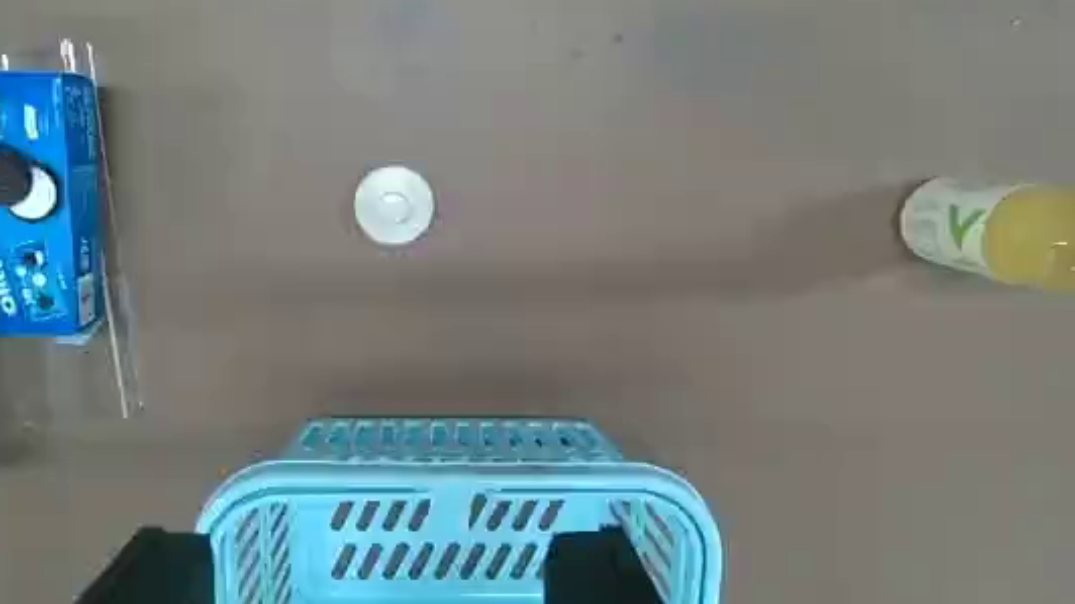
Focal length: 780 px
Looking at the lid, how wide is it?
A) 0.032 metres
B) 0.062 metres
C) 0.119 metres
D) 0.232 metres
B
